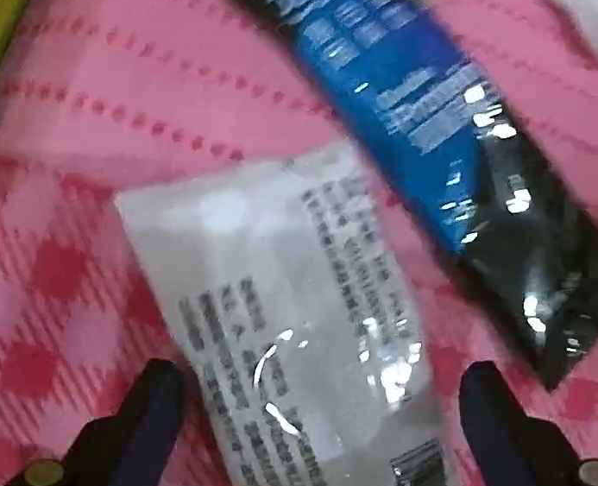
- Distance of the point at [53, 412] from the lens, in centimeters? Digits only.
= 11.6
- Distance of the point at [519, 140] from the lens, in centimeters? Digits only.
= 13.3
- Distance of the point at [253, 480] from the lens, in centimeters? Digits only.
= 11.3
- Distance of the point at [232, 232] from the lens, in centimeters? Digits only.
= 12.0
- Distance of the point at [431, 248] from the lens, in centimeters? Digits only.
= 13.9
- Distance of the point at [512, 8] from the lens, in centimeters? Digits only.
= 16.0
- What is the Euclidean distance between the point at [253, 320] and the point at [53, 412], in centimeters? Digits only.
= 5.6
- Can you tell how far the point at [253, 320] is from the camera, in centimeters? Digits only.
= 11.7
